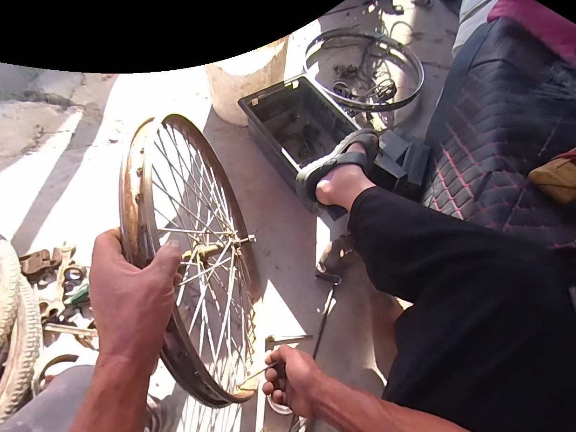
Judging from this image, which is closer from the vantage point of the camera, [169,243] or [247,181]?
[169,243]

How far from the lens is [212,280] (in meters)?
0.57

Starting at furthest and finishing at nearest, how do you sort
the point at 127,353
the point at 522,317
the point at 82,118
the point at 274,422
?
the point at 82,118 → the point at 274,422 → the point at 522,317 → the point at 127,353

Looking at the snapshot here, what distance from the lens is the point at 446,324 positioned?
1.416ft

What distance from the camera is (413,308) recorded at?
18.80 inches

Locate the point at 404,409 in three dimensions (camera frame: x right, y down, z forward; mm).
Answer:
(142, 236, 347)

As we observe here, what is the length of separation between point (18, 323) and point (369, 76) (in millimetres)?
1384

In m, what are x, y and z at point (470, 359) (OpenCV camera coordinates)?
(0.266, 0.208, 0.413)

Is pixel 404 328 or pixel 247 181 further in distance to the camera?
pixel 247 181

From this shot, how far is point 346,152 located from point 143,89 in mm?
867

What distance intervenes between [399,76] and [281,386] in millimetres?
1268

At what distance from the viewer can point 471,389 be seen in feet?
1.37

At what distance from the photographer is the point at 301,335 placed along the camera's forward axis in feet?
2.38

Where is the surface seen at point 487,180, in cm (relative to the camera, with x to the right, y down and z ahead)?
(42.0, -7.4, 59.8)

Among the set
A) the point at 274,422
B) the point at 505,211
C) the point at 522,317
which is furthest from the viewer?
the point at 274,422

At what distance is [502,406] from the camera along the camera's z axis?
1.285 feet

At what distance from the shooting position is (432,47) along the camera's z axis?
4.407ft

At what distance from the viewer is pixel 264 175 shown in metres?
0.96

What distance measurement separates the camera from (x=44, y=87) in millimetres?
1097

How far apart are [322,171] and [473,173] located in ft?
1.11

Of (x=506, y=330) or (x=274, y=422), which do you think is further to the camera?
(x=274, y=422)

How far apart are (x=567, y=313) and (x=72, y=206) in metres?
1.14

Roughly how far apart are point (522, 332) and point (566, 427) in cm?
12.2
